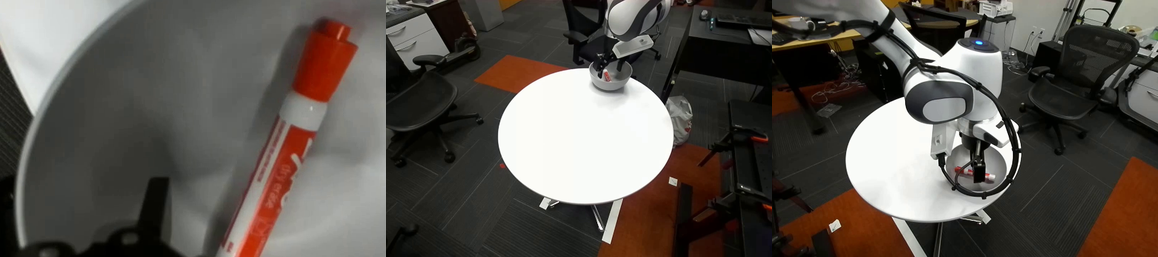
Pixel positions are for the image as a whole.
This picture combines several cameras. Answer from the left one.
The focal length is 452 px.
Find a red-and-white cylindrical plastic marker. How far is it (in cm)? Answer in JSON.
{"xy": [279, 176], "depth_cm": 17.9}
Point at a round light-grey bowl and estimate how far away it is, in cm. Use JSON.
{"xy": [191, 62], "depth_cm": 17.0}
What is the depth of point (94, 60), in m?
0.116
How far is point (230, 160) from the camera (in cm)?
19.6
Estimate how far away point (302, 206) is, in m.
0.205
